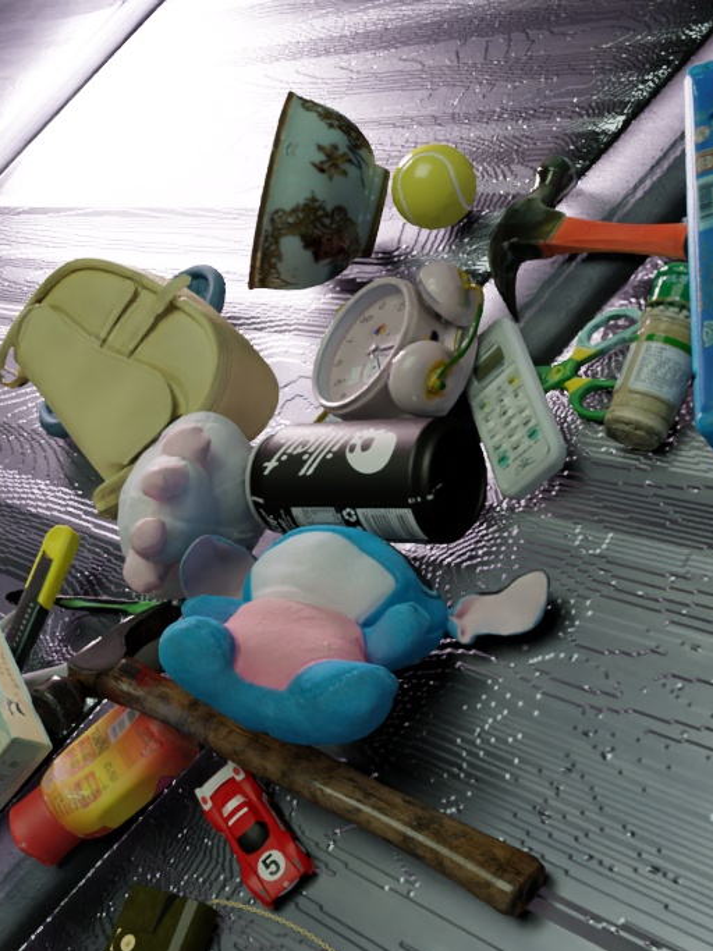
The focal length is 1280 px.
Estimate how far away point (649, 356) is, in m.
0.739
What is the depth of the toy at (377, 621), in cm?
73.5
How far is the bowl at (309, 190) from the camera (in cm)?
102.8
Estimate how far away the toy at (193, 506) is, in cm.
87.7
